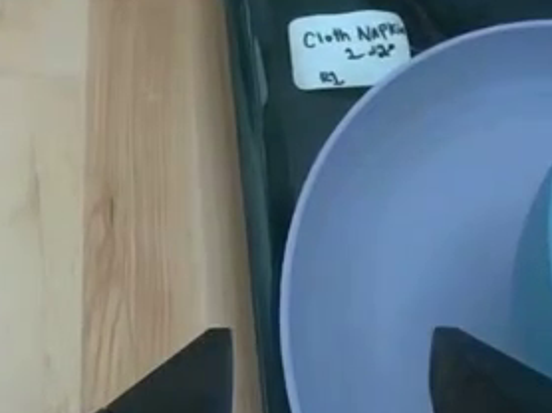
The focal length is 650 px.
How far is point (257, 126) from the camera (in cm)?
24.0
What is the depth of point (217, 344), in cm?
9.8
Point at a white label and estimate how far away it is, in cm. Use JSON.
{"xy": [346, 46], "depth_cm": 27.0}
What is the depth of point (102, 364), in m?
0.211
